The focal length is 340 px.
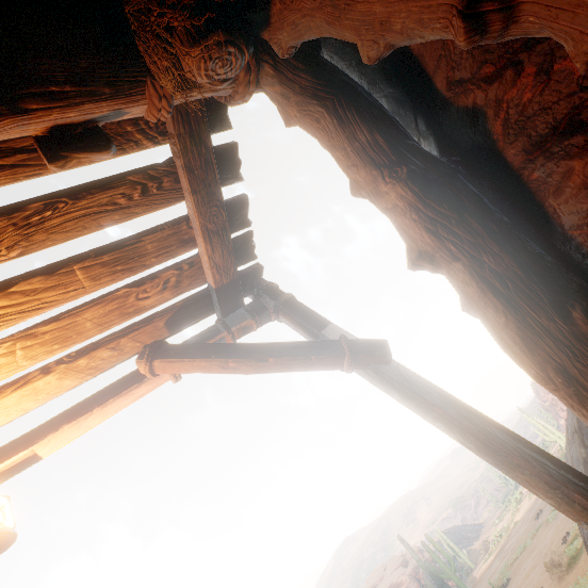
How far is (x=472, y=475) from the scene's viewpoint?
72.3m

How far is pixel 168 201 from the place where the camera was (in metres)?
2.70

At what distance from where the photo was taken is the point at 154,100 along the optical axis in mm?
1800

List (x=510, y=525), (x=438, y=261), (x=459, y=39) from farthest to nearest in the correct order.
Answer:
1. (x=510, y=525)
2. (x=438, y=261)
3. (x=459, y=39)

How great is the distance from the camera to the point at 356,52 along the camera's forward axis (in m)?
2.12

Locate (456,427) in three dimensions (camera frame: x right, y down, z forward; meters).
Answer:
(1.18, 0.97, 2.50)

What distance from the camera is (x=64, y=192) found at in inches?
88.7

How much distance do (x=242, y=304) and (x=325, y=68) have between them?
2299mm

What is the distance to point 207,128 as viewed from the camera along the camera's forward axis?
2.48 m

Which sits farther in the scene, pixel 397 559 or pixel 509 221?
pixel 397 559

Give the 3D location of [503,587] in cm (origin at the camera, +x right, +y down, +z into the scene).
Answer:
(840, 1172, 1400)

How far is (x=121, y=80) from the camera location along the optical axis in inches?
66.2

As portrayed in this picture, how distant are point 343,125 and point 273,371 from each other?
201 cm

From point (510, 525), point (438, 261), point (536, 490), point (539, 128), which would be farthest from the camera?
point (510, 525)

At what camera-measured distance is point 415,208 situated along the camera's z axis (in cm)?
166

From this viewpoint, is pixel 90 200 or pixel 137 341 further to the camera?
pixel 137 341

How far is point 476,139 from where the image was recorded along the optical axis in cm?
164

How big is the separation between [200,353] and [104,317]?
838mm

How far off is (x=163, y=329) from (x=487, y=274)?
2.79m

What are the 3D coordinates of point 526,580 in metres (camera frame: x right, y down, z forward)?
(7.91, 9.67, 11.82)

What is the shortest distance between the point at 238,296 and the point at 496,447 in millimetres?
2496

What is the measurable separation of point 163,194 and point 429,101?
6.45 ft

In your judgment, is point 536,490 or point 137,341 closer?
point 536,490
